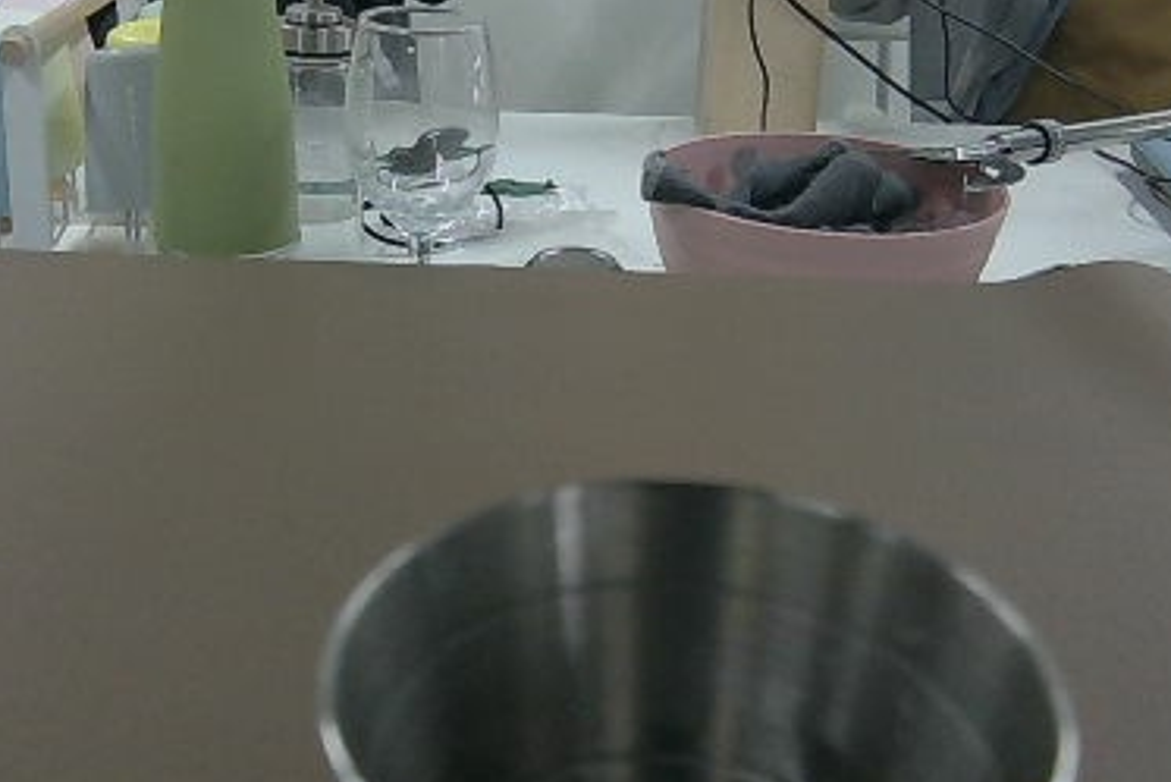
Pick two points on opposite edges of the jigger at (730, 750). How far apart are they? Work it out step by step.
Physical span ~ 8.9 cm
Edge pixels: (328, 750), (1075, 750)
Apparent span = 1075 - 328 = 747 px
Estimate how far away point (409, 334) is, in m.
0.567
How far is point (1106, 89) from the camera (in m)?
1.506
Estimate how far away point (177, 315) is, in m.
0.576
